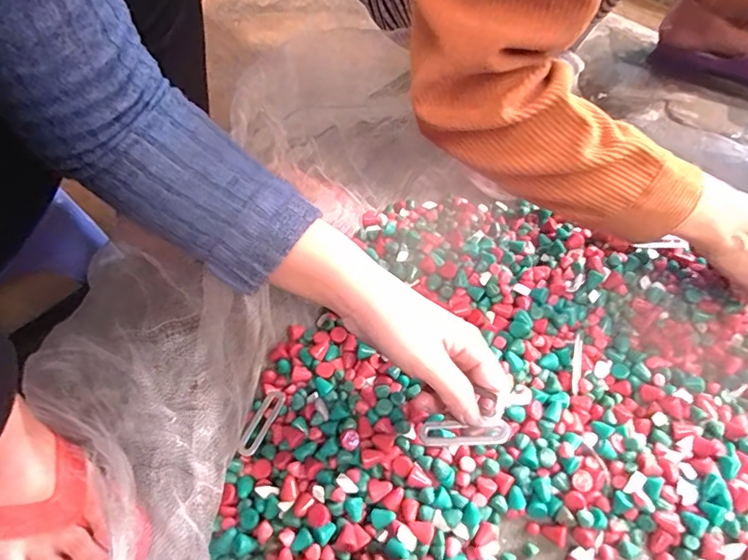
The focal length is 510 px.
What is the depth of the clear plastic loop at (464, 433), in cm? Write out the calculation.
Opposite edges: (418, 434), (511, 431)
Physical size ≈ 5.7 cm
Apparent size = √((511 - 418)² + (434 - 431)²) = 93 px
Depth = focal length × physical size / apparent size = 510 × 5.7 / 93 = 31.3 cm
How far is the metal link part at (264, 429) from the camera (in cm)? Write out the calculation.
Opposite edges: (280, 391), (241, 456)
Physical size ≈ 6.1 cm
Apparent size = √((280 - 241)² + (456 - 391)²) = 76 px
Depth = focal length × physical size / apparent size = 510 × 6.1 / 76 = 40.9 cm
